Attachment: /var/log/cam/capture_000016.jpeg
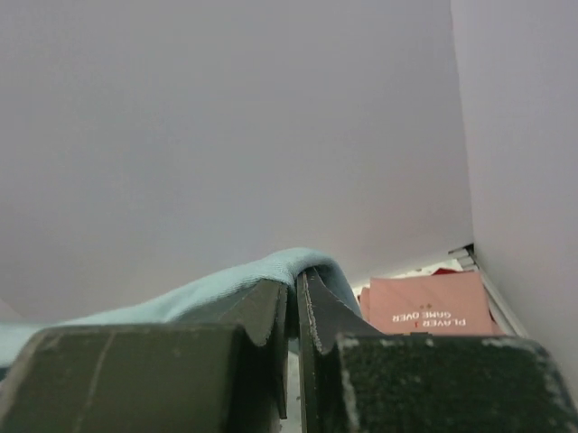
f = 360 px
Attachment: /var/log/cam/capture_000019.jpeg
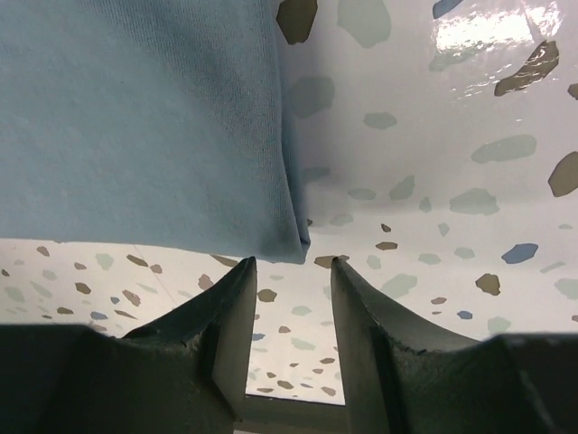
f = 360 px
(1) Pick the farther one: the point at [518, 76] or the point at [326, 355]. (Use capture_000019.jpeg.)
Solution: the point at [326, 355]
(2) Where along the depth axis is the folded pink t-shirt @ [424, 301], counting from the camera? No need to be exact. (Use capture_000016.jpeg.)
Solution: 75 centimetres
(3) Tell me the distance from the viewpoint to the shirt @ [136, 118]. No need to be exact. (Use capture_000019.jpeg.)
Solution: 12 centimetres
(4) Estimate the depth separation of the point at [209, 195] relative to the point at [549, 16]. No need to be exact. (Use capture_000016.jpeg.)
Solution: 39 centimetres
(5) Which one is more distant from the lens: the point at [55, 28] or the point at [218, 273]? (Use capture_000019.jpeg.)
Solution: the point at [218, 273]
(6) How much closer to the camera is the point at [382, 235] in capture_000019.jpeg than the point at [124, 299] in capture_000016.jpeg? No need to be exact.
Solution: 77 centimetres
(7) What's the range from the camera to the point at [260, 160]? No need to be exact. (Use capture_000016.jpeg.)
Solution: 74 centimetres
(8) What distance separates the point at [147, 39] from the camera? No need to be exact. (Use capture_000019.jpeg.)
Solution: 10 centimetres
